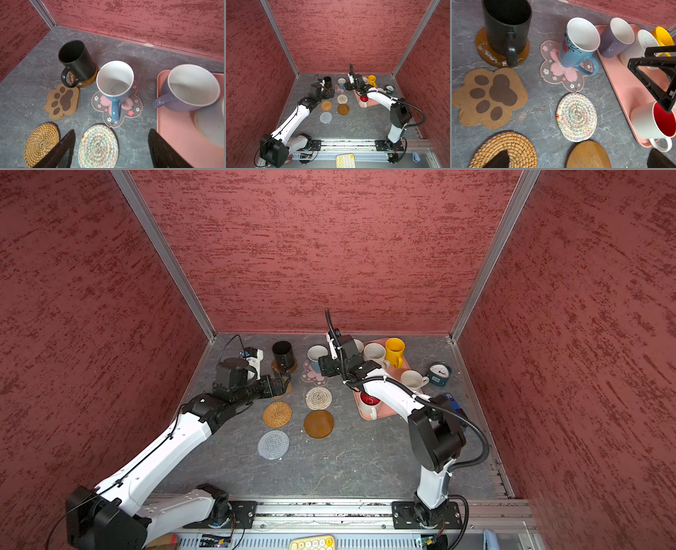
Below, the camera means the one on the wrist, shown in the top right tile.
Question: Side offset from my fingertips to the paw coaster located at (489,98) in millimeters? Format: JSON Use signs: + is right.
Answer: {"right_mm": -170}

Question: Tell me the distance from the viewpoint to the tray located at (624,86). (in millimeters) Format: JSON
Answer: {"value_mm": 446}

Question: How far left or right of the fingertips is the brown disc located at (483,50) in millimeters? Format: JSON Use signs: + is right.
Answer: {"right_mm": -197}

